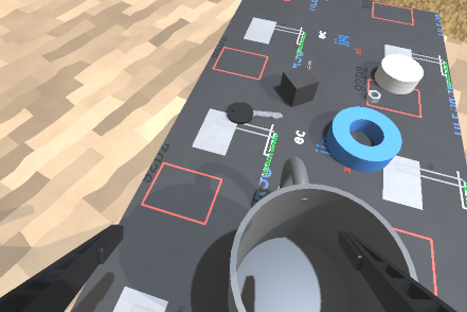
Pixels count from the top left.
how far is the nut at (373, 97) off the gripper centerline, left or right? Right: 15.0 centimetres.
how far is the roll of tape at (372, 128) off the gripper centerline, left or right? Right: 13.5 centimetres.
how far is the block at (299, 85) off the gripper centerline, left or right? Right: 6.5 centimetres.
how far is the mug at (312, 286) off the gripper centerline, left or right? Right: 5.7 centimetres.
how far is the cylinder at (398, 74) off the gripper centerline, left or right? Right: 17.9 centimetres.
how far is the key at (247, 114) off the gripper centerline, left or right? Right: 1.4 centimetres.
